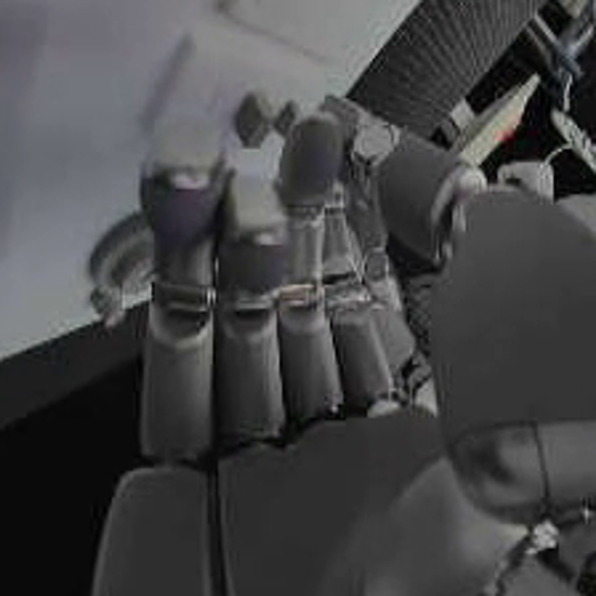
Looking through the camera, the spot at pixel x=99, y=46 is about 11.7 cm away.
Of the spot at pixel x=490, y=83 and the spot at pixel x=139, y=235, the more remote from the camera is the spot at pixel x=490, y=83.
A string stretched from the spot at pixel x=254, y=59 to the spot at pixel x=99, y=46 would measure 8.5 cm.
